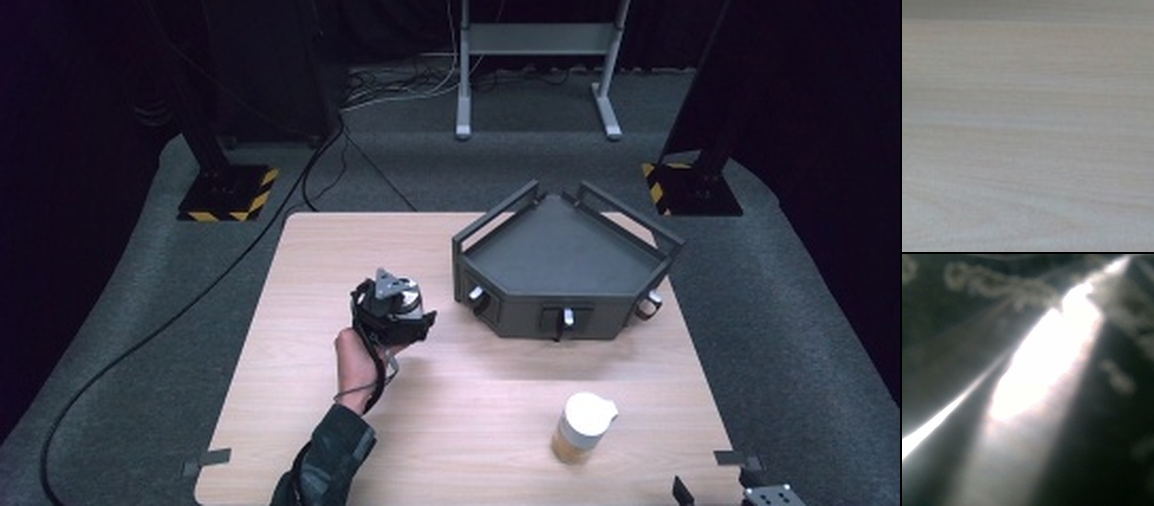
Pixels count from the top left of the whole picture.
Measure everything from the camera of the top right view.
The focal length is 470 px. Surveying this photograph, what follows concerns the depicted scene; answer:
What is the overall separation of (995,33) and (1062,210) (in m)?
0.112

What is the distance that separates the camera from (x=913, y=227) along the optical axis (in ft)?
0.500

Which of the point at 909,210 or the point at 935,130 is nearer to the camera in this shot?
the point at 909,210

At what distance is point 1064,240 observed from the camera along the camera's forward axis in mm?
146

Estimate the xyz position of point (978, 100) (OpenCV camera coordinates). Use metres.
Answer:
(-0.020, -0.011, 0.198)

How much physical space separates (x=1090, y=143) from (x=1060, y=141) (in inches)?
0.45

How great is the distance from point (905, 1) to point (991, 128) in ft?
0.384

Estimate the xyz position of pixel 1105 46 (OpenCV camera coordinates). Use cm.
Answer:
(3.7, -3.7, 22.2)

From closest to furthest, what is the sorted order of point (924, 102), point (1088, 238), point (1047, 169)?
point (1088, 238), point (1047, 169), point (924, 102)

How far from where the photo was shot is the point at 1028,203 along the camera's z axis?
0.157 meters

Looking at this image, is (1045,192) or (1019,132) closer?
(1045,192)

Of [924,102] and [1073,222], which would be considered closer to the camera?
[1073,222]

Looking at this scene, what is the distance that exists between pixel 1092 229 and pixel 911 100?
9.7 centimetres

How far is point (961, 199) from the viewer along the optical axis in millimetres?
160

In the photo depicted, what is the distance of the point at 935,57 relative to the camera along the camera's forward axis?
0.223 meters

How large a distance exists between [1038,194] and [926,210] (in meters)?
0.038

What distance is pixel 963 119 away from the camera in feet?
0.623

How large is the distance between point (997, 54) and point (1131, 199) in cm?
10.0

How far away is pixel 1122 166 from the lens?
167 millimetres

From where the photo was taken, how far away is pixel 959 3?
259mm

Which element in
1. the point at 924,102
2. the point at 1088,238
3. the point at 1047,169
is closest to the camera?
the point at 1088,238

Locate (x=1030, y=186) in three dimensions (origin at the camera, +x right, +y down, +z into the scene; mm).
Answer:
(1, 21, 163)

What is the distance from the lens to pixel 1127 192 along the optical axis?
0.158m
